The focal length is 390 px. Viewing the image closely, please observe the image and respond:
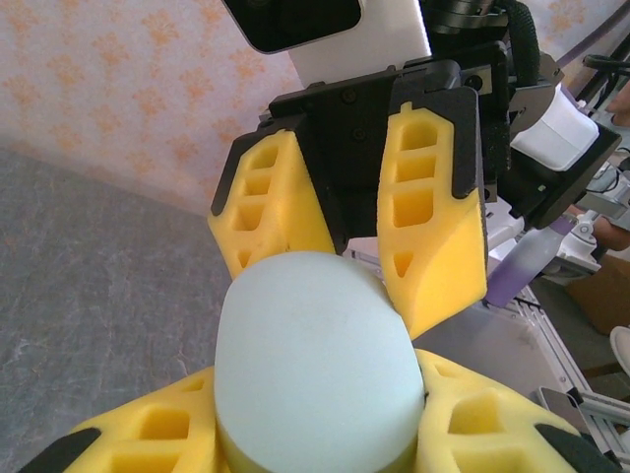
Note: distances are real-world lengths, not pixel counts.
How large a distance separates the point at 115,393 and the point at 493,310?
77.0cm

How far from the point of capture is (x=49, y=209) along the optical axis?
2.003 feet

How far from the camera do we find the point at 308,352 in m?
0.072

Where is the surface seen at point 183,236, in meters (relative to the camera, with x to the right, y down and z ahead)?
(-0.223, -0.003, 0.680)

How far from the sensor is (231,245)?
0.376 feet

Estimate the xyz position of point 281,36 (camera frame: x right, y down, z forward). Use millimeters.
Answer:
(-10, -67, 129)

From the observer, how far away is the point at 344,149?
0.154m

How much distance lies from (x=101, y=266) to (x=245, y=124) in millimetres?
336

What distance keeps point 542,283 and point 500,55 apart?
11.022ft

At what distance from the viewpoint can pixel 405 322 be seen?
0.295 ft

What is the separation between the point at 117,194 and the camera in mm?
699

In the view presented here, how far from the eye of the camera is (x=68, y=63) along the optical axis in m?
0.644

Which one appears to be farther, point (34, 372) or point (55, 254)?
point (55, 254)

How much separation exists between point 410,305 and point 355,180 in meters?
0.084

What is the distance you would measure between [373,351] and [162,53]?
0.692 meters

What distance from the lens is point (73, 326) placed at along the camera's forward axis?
47.7 centimetres

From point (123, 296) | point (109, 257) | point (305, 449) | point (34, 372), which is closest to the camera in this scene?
point (305, 449)

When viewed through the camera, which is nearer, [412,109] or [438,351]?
[412,109]

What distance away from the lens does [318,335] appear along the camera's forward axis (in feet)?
0.249

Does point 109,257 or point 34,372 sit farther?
point 109,257

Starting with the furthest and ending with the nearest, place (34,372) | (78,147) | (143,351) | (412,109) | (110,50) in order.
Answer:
(78,147)
(110,50)
(143,351)
(34,372)
(412,109)

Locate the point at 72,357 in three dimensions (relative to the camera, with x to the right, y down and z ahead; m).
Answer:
(-0.279, 0.140, 0.449)

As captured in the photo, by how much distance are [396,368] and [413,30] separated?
0.372ft
